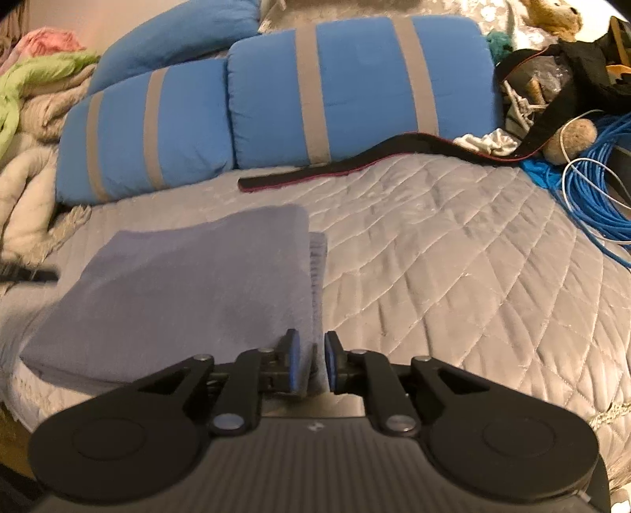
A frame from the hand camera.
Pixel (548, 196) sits 13 inches from the camera.
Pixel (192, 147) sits 23 inches from the camera.
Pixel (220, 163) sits 24 inches from the camera.
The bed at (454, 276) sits 9 inches from the camera.
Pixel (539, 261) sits 9 inches from the camera.
